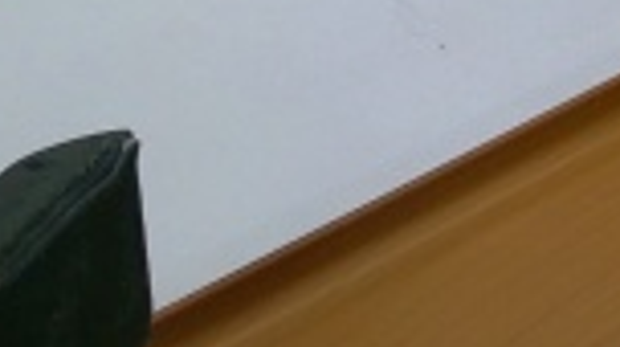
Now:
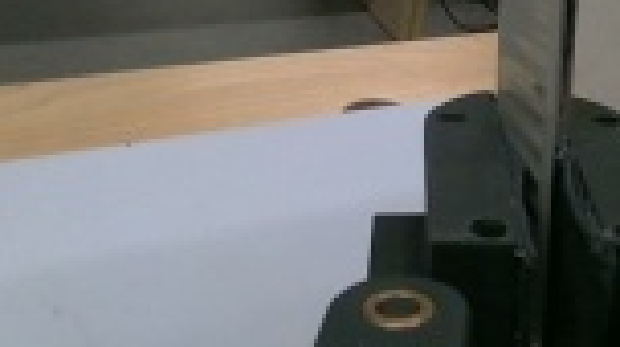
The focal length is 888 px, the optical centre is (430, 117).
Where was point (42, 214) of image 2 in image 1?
out of view
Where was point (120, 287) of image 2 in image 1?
out of view
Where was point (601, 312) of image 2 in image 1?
on the gripper
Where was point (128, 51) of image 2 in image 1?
out of view
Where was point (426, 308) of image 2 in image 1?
on the gripper
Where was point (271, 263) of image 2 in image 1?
out of view
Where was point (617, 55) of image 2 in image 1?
out of view
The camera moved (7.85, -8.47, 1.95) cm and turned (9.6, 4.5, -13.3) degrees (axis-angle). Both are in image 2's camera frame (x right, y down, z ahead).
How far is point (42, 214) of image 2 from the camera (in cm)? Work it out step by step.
Same point in image 1: out of view, so can't triangulate
Depth by eye ≈ 37.0 cm
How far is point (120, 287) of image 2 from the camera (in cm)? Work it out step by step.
Same point in image 1: out of view, so can't triangulate
Depth by eye ≈ 34.4 cm
